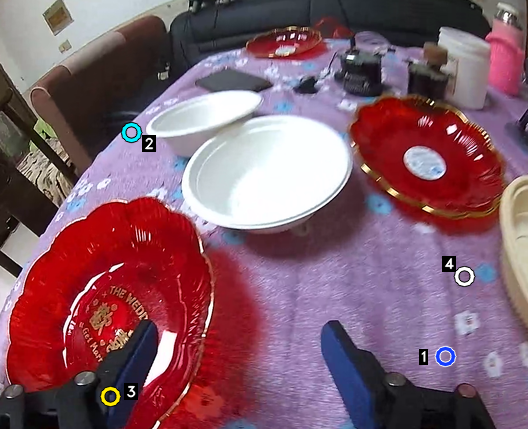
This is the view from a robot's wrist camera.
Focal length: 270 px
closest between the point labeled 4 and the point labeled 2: point labeled 4
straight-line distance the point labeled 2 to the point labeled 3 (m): 0.417
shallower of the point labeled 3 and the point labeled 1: point labeled 3
